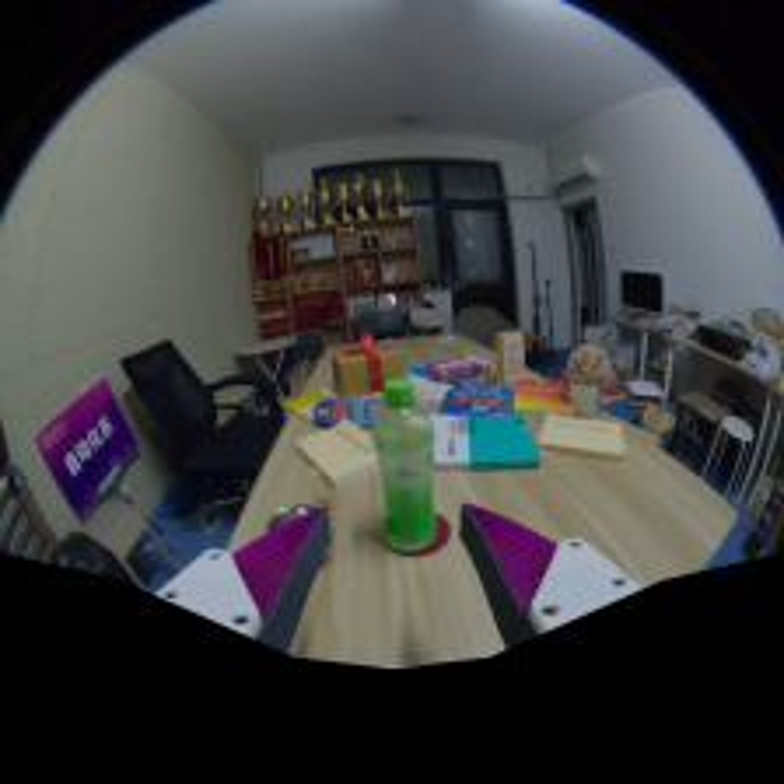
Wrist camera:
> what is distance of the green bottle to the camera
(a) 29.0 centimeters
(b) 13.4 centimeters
a
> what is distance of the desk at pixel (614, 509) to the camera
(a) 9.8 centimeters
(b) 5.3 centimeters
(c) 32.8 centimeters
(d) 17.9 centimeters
c
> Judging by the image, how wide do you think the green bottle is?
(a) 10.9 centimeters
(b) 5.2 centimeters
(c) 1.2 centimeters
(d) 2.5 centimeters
b
